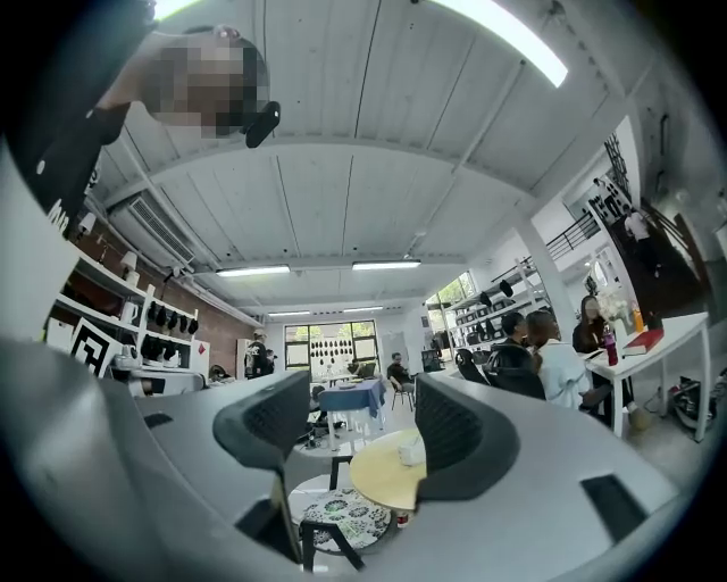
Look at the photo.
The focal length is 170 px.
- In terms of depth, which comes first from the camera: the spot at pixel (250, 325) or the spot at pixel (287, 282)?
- That would be the spot at pixel (287, 282).
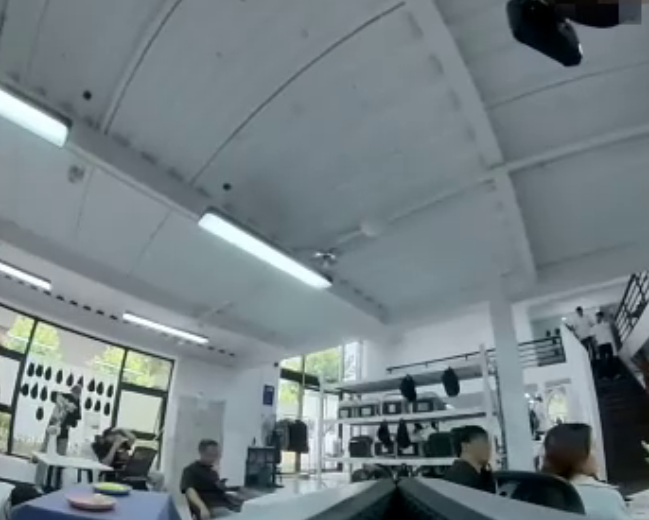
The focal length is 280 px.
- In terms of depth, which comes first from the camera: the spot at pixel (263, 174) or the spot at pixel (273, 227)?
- That would be the spot at pixel (263, 174).
